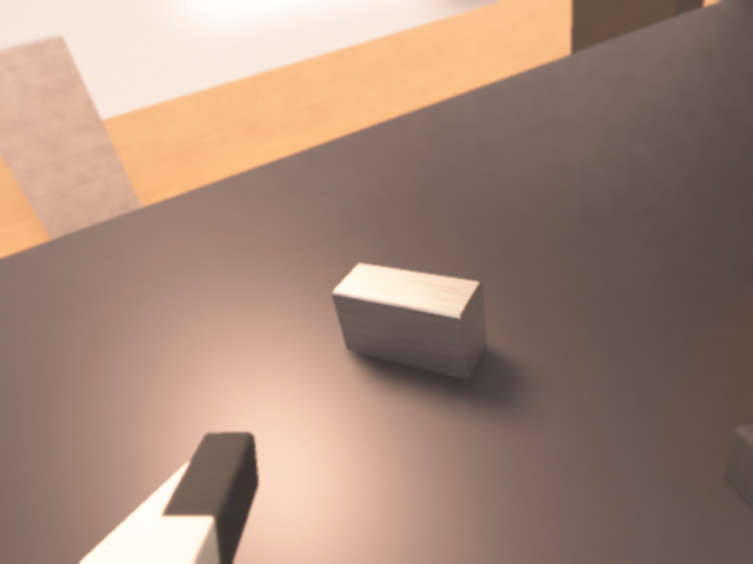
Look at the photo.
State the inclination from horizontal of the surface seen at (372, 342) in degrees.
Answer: 90 deg
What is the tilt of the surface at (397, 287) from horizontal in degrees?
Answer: 0 deg
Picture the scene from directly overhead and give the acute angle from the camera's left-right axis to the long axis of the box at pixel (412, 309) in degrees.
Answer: 29 deg
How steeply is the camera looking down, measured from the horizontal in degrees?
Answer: 34 deg
